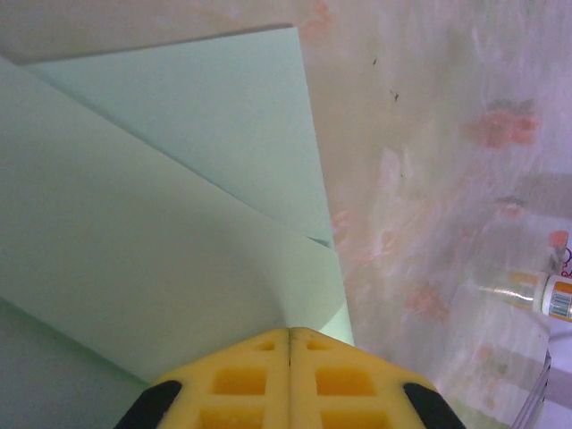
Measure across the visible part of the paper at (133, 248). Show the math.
Real size ≈ 3.6 cm
Edges: (79, 342), (182, 166)
Size in the image = √((182 − 79)² + (342 − 166)²) = 204 px
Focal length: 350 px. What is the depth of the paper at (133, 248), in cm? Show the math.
Distance from the camera = focal length × real size / size in the image = 350 × 3.6 / 204 = 6.2 cm
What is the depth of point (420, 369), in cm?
17.1
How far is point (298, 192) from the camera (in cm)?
9.1
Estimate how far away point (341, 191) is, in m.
0.10
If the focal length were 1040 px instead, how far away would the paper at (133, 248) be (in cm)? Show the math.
Distance from the camera = focal length × real size / size in the image = 1040 × 3.6 / 204 = 18.4 cm
